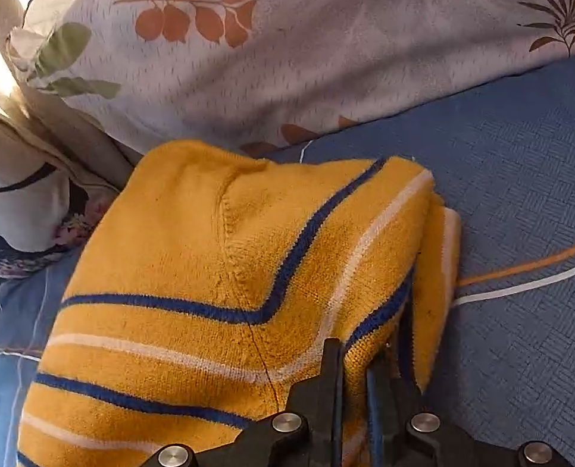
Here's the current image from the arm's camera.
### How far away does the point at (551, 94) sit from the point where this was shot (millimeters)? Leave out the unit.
165

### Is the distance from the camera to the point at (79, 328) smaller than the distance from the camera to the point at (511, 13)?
Yes

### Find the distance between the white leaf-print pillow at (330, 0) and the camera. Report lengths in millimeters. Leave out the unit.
172

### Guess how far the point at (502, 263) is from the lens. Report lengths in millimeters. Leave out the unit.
137

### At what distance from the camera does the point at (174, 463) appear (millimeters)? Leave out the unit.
63

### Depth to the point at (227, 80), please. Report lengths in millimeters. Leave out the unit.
230

